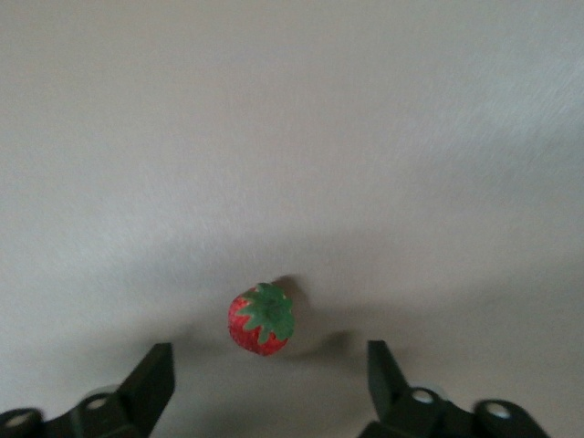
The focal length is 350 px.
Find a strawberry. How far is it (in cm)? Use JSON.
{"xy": [260, 314], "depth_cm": 15.6}
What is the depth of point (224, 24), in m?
0.175
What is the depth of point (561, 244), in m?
0.151
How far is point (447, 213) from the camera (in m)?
0.160
